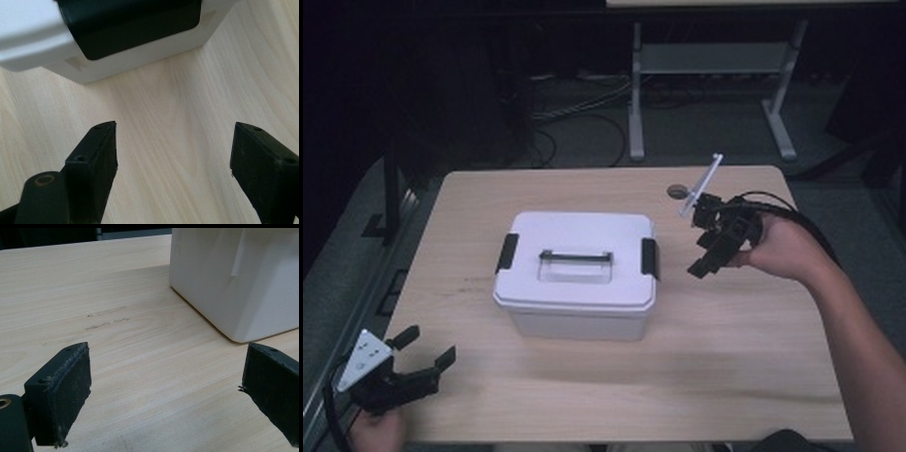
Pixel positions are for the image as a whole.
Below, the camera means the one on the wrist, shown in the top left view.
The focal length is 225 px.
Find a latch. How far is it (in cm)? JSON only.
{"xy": [133, 21], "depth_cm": 10.9}
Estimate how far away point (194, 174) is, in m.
0.247
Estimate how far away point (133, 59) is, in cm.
21.1
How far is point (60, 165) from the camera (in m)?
0.246
